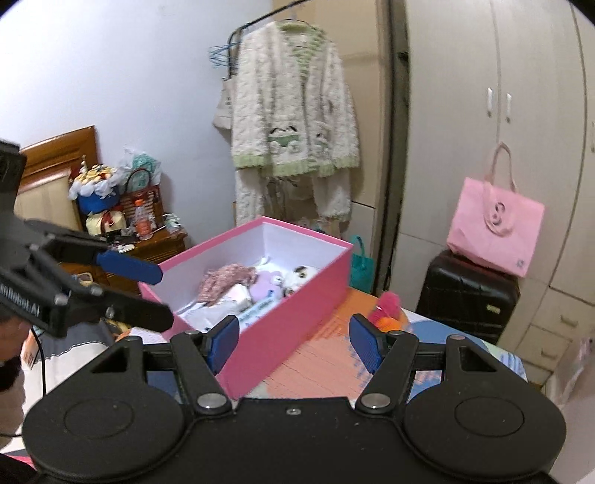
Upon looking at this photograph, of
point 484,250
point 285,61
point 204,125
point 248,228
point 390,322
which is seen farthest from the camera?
point 204,125

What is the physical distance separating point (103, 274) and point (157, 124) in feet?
2.583

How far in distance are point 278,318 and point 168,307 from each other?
0.192m

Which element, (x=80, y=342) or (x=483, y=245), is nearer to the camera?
(x=80, y=342)

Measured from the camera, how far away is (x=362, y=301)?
0.488m

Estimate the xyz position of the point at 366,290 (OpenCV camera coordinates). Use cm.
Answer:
(32.3, 14.5, 119.1)

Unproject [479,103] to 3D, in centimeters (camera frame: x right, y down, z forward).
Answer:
(64.4, -53.2, 68.0)

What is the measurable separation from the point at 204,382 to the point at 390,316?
37.6cm

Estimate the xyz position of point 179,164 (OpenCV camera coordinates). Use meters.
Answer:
(-0.616, -0.506, 1.356)

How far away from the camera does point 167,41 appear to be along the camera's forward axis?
976 millimetres

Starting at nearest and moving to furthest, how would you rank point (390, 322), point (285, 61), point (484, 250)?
point (390, 322) → point (484, 250) → point (285, 61)

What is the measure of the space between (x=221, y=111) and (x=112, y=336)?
47.44 inches

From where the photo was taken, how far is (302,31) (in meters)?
0.830

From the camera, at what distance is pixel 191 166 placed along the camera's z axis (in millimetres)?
1403

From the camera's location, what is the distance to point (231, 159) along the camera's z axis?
153.6 centimetres

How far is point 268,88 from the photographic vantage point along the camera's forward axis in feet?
2.776

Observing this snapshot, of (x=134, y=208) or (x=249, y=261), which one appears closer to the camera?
(x=249, y=261)

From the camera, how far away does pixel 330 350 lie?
1.279 ft

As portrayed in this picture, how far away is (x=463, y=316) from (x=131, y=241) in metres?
1.306

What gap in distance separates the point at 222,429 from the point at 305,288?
1.018 feet

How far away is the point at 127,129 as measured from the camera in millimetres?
1083

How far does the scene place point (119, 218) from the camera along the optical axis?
41.59 inches
